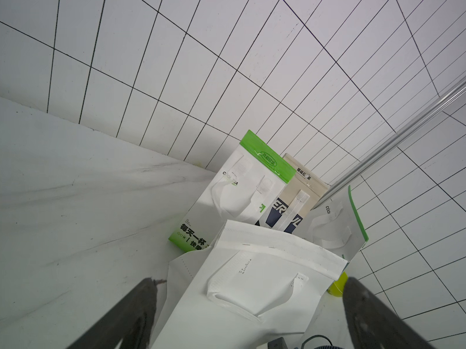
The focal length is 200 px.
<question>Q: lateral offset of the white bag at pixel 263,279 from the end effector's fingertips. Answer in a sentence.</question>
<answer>In the left-right direction, the white bag at pixel 263,279 is displaced from the claw by 2.6 centimeters right.</answer>
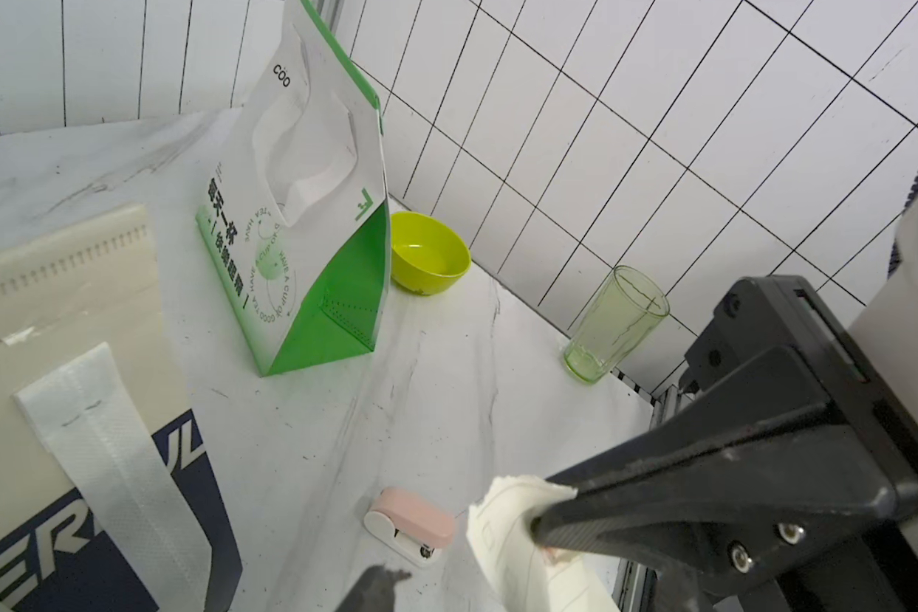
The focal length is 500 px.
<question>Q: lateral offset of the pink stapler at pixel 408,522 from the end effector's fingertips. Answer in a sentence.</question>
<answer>In the left-right direction, the pink stapler at pixel 408,522 is displaced from the claw by 8.0 centimeters left.</answer>
